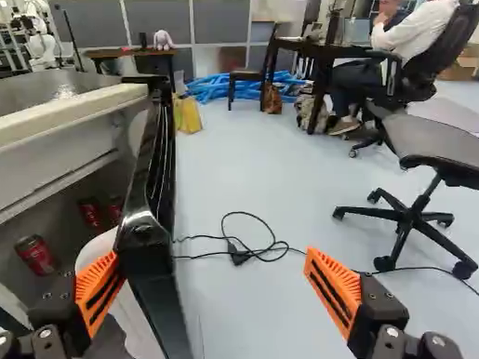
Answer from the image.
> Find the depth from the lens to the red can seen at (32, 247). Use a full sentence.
The range from the camera to the red can seen at (32, 247) is 509 millimetres.
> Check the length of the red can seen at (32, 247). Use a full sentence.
At full length, the red can seen at (32, 247) measures close to 111 millimetres.
